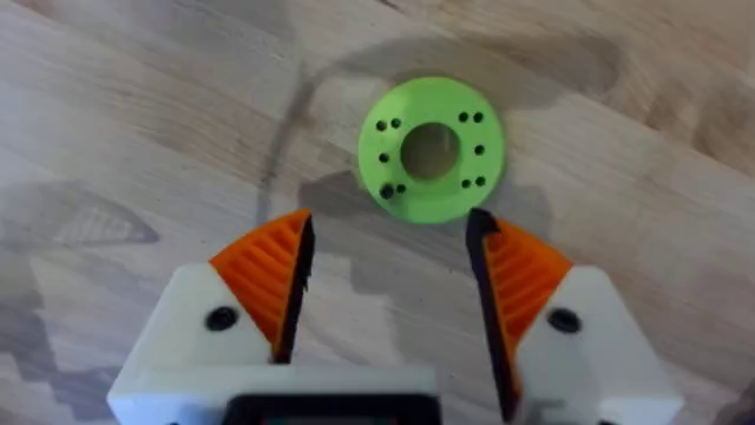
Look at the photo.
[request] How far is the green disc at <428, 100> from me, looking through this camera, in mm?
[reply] It's roughly 250 millimeters from the lens.
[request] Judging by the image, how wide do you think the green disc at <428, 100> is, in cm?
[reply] I'd say 9 centimeters.
